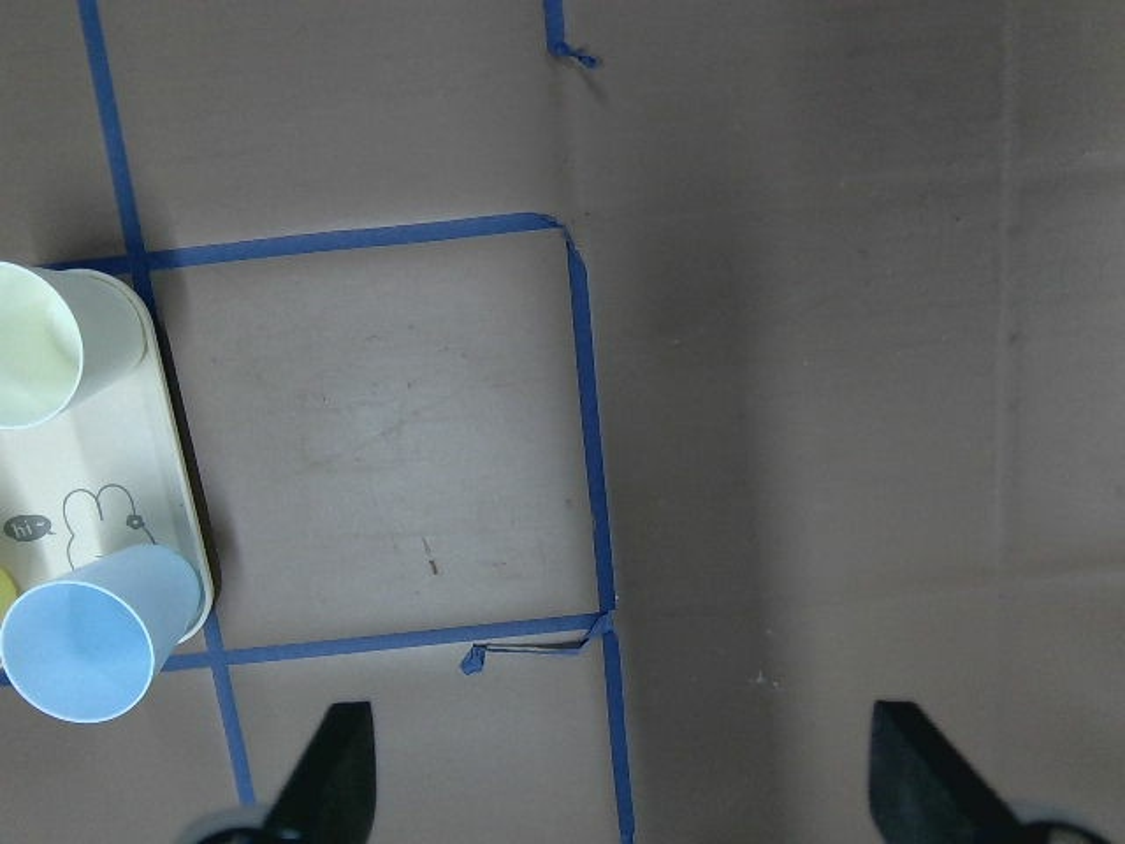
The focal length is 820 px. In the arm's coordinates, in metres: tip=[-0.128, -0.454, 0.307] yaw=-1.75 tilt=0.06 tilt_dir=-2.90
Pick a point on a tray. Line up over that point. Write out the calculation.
Tray: pixel (95, 484)
Going straight down, the gripper lands at: (579, 435)
Gap right in the picture: about -0.283 m
Gap up in the picture: about -0.021 m
Picture right, in the arm's axes = (cos(yaw), sin(yaw)) = (cos(-1.75), sin(-1.75)) = (-0.178, -0.984)
Picture up, in the arm's axes = (-sin(yaw), cos(yaw)) = (0.984, -0.178)
Move = gap right * picture right + gap up * picture up = -0.283 * (-0.178, -0.984) + (-0.021) * (0.984, -0.178) = (0.030, 0.282) m
New position = tip + move = (-0.128, -0.454) + (0.030, 0.282) = (-0.098, -0.172) m
Distance to move = sqrt(0.030^2 + 0.282^2) = 0.284 m
Lined up already (within 0.02 m)? 0.284 >= 0.02, so no
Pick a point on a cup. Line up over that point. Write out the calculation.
Cup: pixel (88, 637)
Going straight down, the gripper lands at: (579, 435)
Gap right in the picture: about -0.279 m
Gap up in the picture: about -0.101 m
Picture right, in the arm's axes = (cos(yaw), sin(yaw)) = (cos(-1.75), sin(-1.75)) = (-0.178, -0.984)
Picture up, in the arm's axes = (-sin(yaw), cos(yaw)) = (0.984, -0.178)
Move = gap right * picture right + gap up * picture up = -0.279 * (-0.178, -0.984) + (-0.101) * (0.984, -0.178) = (-0.050, 0.293) m
New position = tip + move = (-0.128, -0.454) + (-0.050, 0.293) = (-0.178, -0.161) m
Distance to move = sqrt((-0.050)^2 + 0.293^2) = 0.297 m
Lined up already (within 0.02 m)? 0.297 >= 0.02, so no
